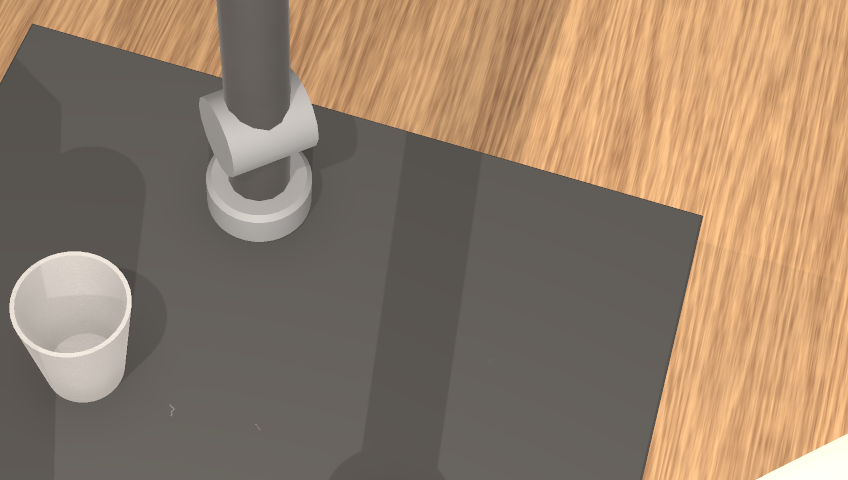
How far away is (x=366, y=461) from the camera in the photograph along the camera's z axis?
1.090m

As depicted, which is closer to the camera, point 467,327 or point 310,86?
point 467,327

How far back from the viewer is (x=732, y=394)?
2.064m

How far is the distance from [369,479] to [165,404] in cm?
15.1

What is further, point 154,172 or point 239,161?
point 154,172

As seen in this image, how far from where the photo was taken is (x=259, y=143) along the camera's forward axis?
1074 mm

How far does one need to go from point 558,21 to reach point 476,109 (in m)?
0.208

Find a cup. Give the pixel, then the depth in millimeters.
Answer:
(74,321), 1103 millimeters

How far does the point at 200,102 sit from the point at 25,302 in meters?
0.181

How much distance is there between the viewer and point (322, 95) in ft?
7.381

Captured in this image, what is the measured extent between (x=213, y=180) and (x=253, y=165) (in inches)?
2.95

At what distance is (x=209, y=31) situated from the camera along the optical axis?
7.514 feet

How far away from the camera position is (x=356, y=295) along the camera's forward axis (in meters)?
1.155

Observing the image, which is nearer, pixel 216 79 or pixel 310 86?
pixel 216 79

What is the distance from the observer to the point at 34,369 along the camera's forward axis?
3.623 ft

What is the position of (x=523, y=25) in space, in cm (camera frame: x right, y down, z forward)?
(14.7, -31.6, 234.3)

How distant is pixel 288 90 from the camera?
1061 millimetres

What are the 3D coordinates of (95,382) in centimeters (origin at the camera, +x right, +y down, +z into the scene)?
(-22.0, 9.5, 106.3)
